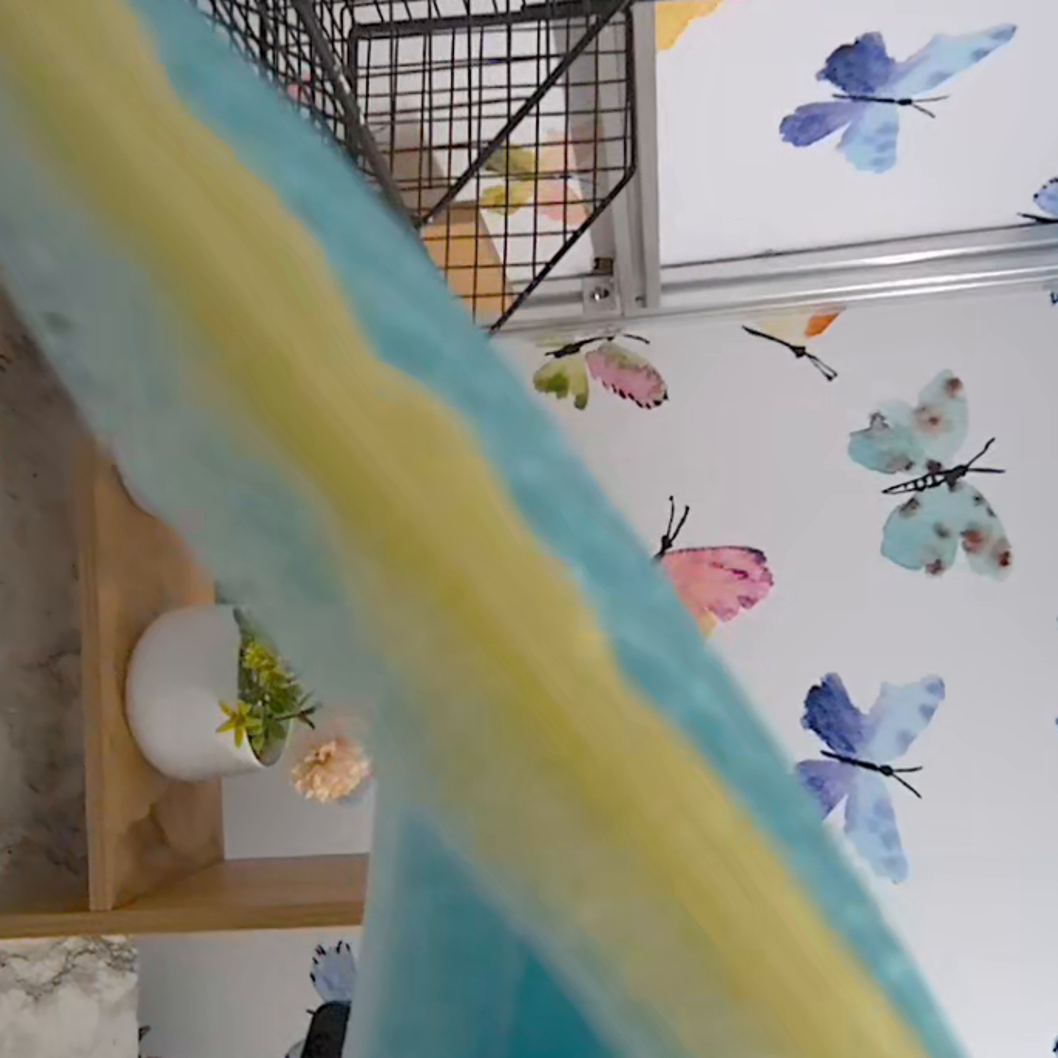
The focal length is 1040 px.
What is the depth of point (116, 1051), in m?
0.723
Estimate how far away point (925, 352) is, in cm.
80.2
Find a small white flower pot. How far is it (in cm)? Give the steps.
Pixel: (179, 677)
Opposite edges: (173, 610), (200, 779)
Size in pixels = sqrt((200 - 173)^2 + (779 - 610)^2) = 171 px
Real size ≈ 9.3 cm
Distance = focal length * real size / size in pixels = 1040 * 9.3 / 171 = 56.6 cm
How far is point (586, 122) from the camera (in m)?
0.607
